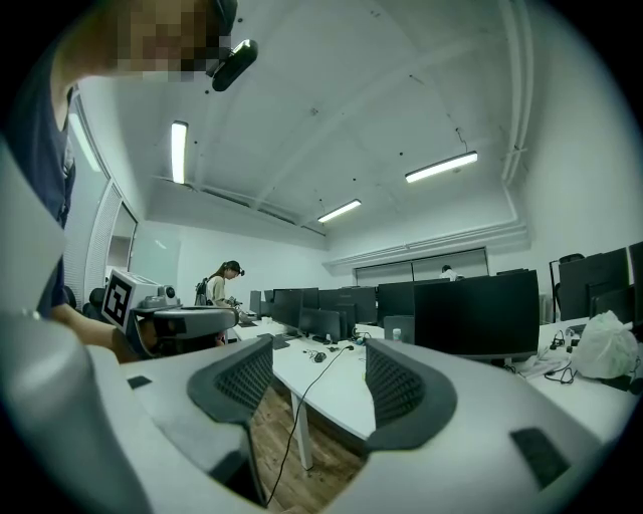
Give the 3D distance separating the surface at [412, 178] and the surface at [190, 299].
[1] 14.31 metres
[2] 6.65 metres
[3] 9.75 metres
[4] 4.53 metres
[4] 4.53 metres
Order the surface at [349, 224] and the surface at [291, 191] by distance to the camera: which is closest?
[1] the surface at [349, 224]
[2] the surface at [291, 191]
[2] the surface at [291, 191]
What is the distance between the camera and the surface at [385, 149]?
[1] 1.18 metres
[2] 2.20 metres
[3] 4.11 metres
[2] 2.20 metres
